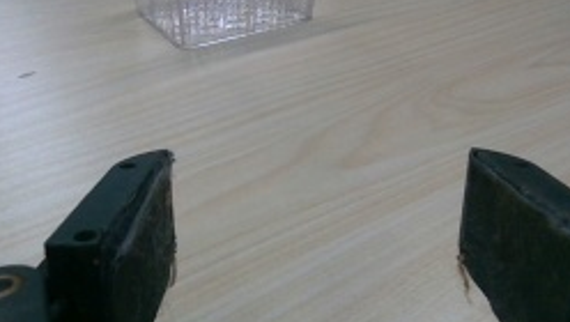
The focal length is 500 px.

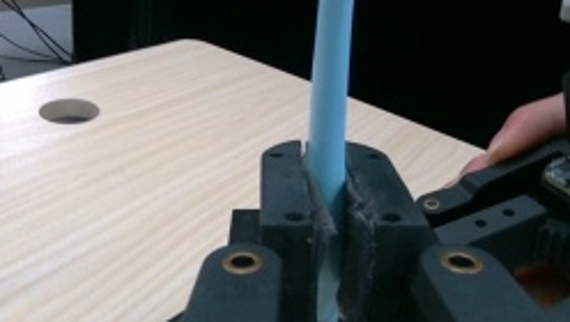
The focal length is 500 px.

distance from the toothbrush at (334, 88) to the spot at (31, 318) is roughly 22.7 centimetres
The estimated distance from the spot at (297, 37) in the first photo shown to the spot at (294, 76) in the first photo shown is 5.1 centimetres.
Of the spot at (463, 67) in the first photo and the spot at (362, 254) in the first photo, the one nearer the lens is the spot at (362, 254) in the first photo.
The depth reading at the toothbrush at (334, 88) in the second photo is 9.3 centimetres.
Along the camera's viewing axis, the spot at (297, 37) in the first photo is 31.1 centimetres out.
